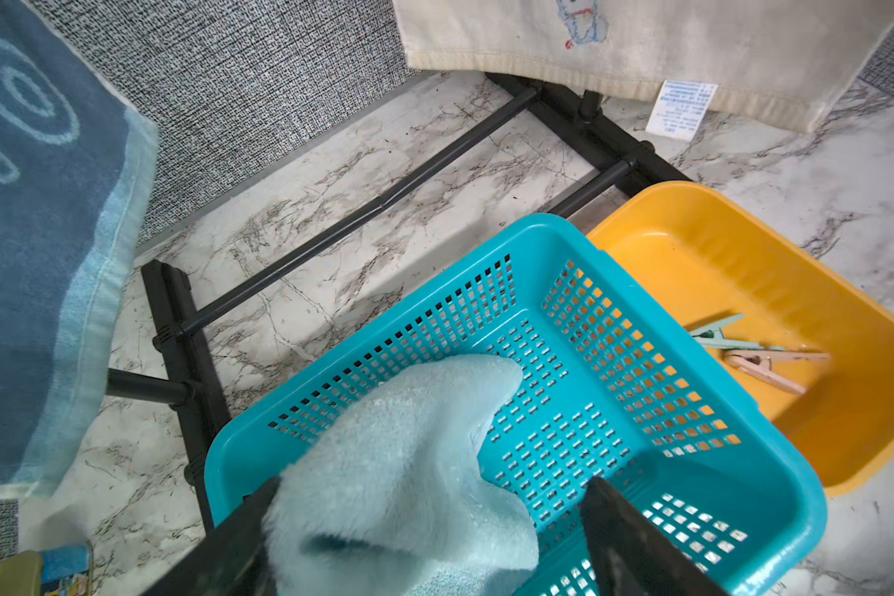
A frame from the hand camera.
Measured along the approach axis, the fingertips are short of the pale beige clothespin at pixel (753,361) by 18.8 centimeters.
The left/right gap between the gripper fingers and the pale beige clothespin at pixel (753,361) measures 29.9 centimeters right.
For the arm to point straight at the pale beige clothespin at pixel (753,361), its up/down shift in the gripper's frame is 9.4 centimeters down.
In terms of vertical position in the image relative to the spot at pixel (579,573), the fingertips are further up.
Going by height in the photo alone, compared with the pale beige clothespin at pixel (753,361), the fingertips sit lower.
